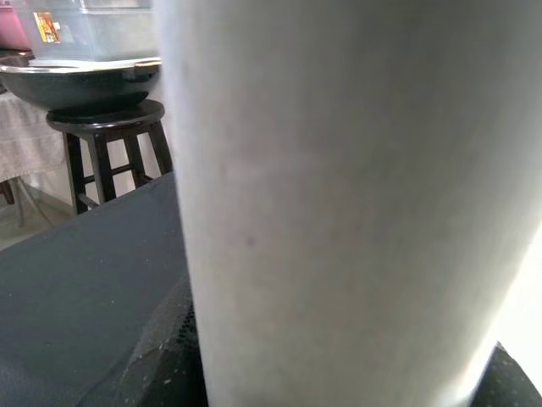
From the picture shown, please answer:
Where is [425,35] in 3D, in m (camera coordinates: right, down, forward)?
(0.017, -0.019, 0.038)

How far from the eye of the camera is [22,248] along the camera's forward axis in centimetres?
28.2

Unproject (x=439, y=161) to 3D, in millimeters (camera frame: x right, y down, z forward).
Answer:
(22, -5, 44)

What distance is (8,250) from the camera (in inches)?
11.00

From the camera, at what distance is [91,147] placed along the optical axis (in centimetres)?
71.6

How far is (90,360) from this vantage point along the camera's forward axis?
0.662ft

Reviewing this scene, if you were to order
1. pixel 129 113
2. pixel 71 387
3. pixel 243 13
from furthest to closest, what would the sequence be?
pixel 129 113, pixel 71 387, pixel 243 13

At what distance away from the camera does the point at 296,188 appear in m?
0.048

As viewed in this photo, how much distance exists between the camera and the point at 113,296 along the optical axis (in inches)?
9.63

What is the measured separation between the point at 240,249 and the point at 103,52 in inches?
30.16

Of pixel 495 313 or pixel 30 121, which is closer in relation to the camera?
pixel 495 313

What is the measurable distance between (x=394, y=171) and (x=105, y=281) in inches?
10.35

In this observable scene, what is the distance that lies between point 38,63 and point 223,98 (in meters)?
0.878

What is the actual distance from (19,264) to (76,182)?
69.2cm

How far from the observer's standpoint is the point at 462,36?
3.8cm

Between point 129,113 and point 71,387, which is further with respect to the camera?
point 129,113

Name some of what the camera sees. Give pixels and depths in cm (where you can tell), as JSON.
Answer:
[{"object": "leg", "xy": [339, 213], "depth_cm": 4.8}, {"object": "dark stool", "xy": [111, 119]}]

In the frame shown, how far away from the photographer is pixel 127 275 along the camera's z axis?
26.3 cm
